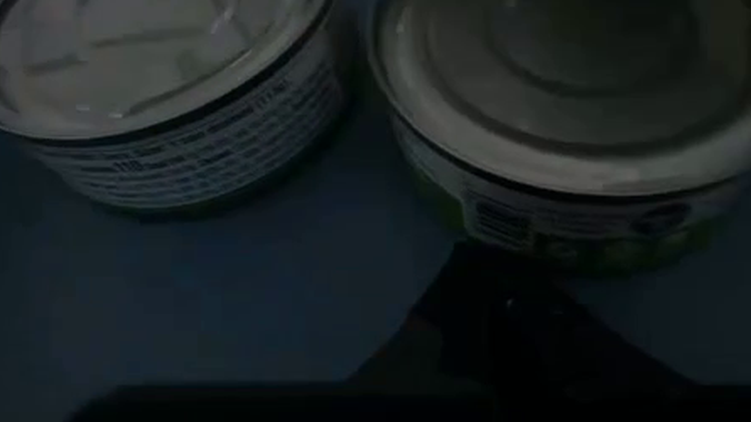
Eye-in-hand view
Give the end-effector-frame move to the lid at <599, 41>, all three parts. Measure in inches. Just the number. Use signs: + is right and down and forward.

(+0.7, -1.8, +0.2)

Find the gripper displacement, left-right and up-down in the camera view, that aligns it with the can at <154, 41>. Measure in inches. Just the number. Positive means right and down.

(-2.8, -1.7)

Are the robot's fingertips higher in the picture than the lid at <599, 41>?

no

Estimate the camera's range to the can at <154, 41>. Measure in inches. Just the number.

4.5

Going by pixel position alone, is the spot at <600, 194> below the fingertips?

no

